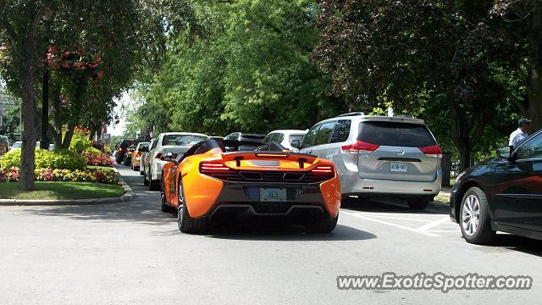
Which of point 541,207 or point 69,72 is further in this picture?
point 69,72

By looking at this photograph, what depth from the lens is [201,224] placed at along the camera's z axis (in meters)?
8.91

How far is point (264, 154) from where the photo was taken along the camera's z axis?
8695mm

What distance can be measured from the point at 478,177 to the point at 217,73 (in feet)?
104

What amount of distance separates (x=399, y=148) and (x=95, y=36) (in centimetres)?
674

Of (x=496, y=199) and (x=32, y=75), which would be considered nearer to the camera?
(x=496, y=199)

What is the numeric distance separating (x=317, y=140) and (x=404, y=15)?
18.4 ft

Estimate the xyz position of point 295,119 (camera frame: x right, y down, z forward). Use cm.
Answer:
(127, -176, 3419)

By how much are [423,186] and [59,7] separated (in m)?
8.31

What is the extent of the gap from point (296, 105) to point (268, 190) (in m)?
26.1

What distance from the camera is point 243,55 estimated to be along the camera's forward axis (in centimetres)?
3425

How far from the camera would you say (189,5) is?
1600 cm

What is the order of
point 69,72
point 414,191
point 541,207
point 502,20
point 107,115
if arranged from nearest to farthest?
point 541,207 < point 414,191 < point 502,20 < point 69,72 < point 107,115

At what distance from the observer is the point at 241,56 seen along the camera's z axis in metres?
34.4

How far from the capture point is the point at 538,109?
727 inches

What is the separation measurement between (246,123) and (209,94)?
4806 millimetres

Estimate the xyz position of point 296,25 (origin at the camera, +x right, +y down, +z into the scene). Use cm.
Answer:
(132, -649, 3328)

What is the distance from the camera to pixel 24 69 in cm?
1397

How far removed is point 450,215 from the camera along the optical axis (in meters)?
9.30

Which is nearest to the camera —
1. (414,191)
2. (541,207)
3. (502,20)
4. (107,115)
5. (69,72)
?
(541,207)

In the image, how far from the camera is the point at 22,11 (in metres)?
13.5

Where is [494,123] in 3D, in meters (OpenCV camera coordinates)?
(11.13, -1.46, 32.41)

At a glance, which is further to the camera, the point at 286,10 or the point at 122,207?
the point at 286,10
